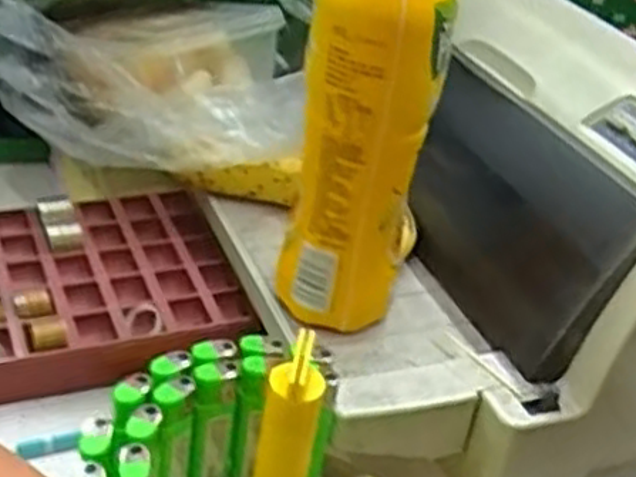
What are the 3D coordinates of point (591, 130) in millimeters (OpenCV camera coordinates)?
(148, -59, 486)

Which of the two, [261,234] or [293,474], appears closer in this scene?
[293,474]

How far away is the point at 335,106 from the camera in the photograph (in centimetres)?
40.6

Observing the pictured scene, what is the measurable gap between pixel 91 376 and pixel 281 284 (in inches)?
4.31

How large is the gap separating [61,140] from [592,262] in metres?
0.299

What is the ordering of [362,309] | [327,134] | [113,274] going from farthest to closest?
[113,274], [362,309], [327,134]

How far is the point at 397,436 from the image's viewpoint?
0.422 meters

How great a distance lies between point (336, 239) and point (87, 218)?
0.179 m

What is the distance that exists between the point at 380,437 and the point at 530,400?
7.7 cm

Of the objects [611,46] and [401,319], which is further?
[611,46]

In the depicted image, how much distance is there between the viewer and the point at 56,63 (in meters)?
0.500

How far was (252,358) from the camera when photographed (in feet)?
1.278

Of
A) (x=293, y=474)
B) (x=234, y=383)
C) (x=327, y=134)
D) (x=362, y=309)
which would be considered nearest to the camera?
(x=293, y=474)

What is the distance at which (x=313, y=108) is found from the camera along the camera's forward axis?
0.422 metres

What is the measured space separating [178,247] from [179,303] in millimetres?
47

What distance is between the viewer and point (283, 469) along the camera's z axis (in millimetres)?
329

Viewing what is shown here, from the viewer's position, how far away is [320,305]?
1.495 ft

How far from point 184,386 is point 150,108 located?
196mm

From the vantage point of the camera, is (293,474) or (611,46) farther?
(611,46)

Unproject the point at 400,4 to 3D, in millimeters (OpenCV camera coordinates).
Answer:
(35, -100, 384)

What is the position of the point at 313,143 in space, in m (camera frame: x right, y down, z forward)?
(-0.002, -0.045, 0.430)

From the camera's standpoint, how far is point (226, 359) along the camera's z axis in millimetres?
387

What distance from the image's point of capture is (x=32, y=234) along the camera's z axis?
1.714ft
